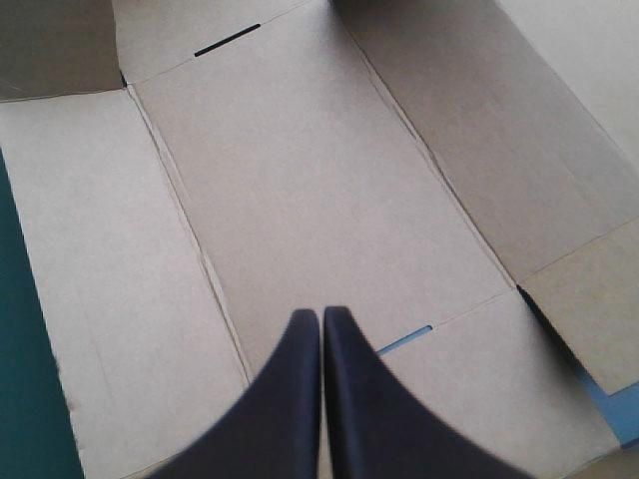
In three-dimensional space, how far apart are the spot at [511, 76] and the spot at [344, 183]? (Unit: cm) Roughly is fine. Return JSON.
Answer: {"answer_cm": 14}
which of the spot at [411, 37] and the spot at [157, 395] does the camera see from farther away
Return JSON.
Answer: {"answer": "spot at [411, 37]"}
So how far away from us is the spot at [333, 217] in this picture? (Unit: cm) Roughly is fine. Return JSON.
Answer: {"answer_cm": 34}
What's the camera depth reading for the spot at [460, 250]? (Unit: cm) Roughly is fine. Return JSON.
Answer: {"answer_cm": 32}
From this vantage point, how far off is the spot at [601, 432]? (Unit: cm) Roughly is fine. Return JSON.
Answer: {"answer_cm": 27}
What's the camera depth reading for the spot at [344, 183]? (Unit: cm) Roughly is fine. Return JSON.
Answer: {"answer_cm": 34}
